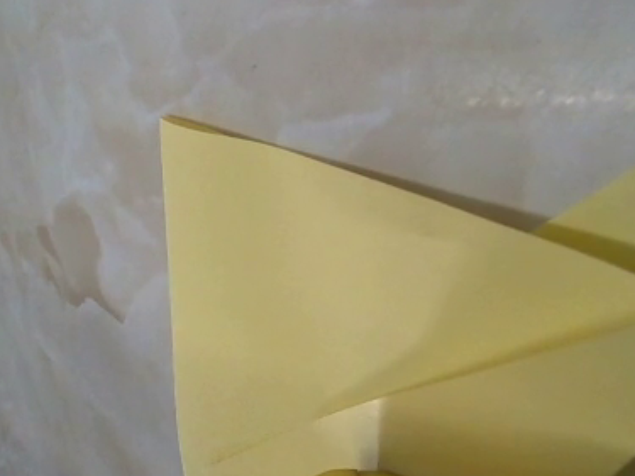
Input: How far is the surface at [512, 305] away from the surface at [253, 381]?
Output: Approx. 5.5cm.
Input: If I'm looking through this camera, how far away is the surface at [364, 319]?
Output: Approx. 8.3cm.
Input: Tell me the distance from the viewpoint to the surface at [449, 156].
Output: Approx. 6.8cm.
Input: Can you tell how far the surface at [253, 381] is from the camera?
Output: Approx. 10.8cm.
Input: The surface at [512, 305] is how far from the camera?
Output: Approx. 6.6cm.
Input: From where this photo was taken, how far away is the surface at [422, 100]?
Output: Approx. 6.9cm.
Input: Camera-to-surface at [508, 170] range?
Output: Approx. 6.3cm.
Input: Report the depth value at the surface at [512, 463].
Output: Approx. 7.1cm.
